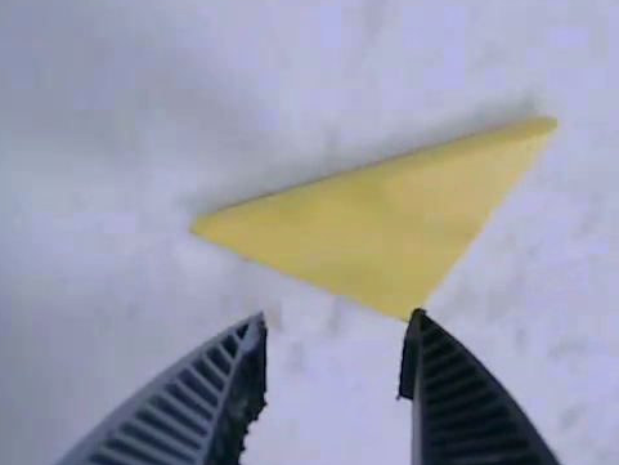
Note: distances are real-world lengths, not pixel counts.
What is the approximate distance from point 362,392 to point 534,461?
114mm

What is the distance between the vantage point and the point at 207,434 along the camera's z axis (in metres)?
0.093

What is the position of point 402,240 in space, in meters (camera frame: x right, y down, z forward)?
(0.026, 0.002, 0.166)

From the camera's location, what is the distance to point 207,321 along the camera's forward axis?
0.601 feet

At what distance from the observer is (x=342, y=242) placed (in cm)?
16.6

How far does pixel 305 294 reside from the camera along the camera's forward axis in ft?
0.587

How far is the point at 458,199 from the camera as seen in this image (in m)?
0.159

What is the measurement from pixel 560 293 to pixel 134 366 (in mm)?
138

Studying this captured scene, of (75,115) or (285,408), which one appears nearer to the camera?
(75,115)

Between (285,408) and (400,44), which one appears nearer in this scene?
(400,44)

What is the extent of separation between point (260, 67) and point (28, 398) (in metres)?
0.139

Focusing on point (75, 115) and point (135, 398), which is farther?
point (75, 115)

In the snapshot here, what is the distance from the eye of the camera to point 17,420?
203 millimetres

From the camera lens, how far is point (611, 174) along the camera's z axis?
16.2 centimetres

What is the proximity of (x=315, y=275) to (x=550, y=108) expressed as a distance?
78mm

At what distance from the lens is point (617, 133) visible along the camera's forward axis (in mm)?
156

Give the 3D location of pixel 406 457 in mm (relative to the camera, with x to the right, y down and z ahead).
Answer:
(35, 82, 214)

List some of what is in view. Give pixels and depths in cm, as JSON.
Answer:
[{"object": "yellow triangle", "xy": [384, 227], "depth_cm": 16.4}]
